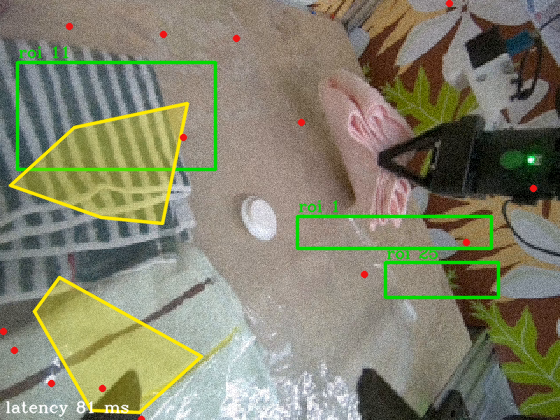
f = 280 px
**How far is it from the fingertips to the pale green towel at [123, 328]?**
6.3 inches

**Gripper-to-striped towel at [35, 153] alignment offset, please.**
6.6 inches to the left; 1.4 inches up

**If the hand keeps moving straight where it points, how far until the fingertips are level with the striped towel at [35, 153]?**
6.1 inches

